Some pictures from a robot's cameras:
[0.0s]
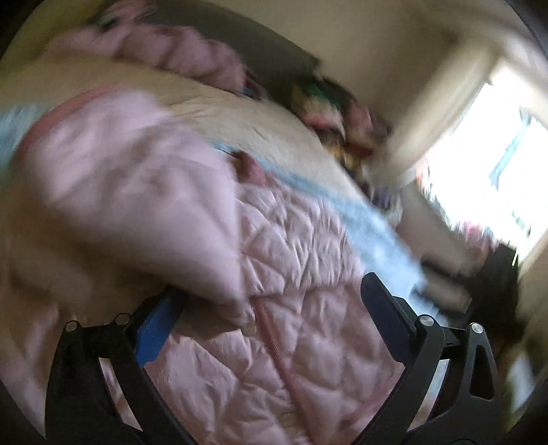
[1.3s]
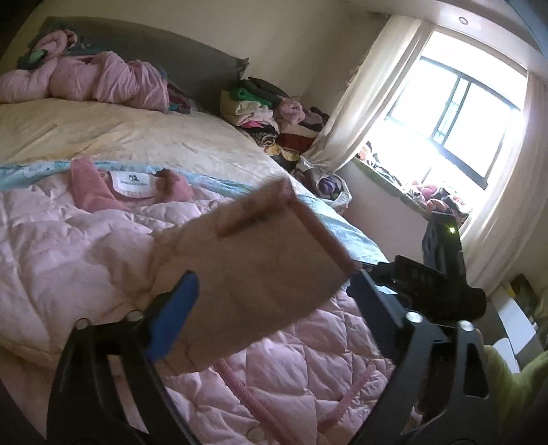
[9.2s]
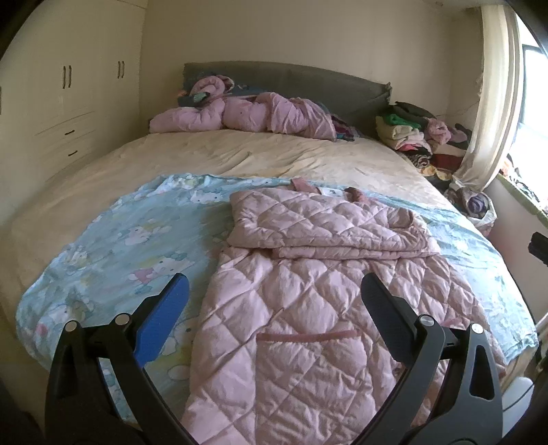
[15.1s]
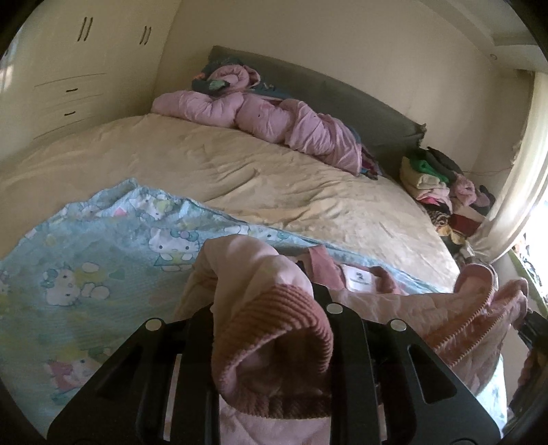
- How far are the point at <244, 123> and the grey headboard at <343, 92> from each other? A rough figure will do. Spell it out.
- forty-one inches
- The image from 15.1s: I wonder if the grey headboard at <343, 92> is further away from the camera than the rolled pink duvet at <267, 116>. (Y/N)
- Y
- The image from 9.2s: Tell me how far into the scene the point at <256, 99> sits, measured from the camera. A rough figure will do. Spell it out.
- fifty-five inches
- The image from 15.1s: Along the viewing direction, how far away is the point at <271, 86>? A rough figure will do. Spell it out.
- fifty-seven inches
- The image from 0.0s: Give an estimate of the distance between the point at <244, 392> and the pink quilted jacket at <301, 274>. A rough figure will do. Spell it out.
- six inches
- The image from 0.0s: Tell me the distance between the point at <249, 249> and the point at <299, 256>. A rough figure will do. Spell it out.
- three inches
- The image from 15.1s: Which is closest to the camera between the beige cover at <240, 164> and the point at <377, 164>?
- the beige cover at <240, 164>
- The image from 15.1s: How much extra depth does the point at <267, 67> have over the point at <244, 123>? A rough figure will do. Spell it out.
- fourteen inches
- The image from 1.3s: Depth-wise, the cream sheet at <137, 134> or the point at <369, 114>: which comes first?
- the cream sheet at <137, 134>
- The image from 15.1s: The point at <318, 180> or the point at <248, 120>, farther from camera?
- the point at <248, 120>
